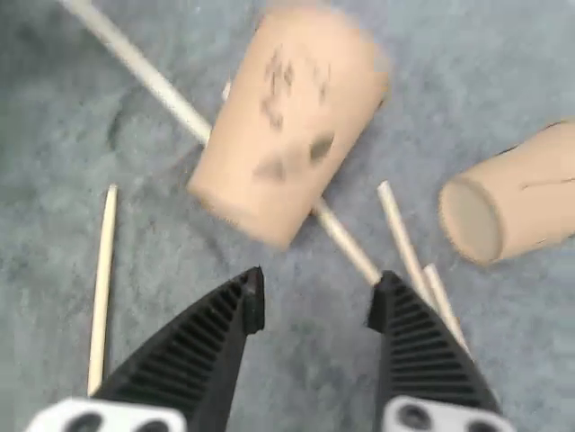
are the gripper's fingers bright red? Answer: no, the gripper's fingers are black.
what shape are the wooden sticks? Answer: long, thin and straight
What's the depth of the paper cup seen at <287, 134> in this frame? Answer: approx. 177 millimetres
Distance of the spot at <264, 354> from the lens? Answer: approx. 216 millimetres
At what distance from the camera does the spot at <440, 39> appear? Answer: approx. 313 millimetres
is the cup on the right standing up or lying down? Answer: it's lying on its side.
depth check: the chopstick seen at <347, 248> beyond the spot at <162, 368>? Answer: yes
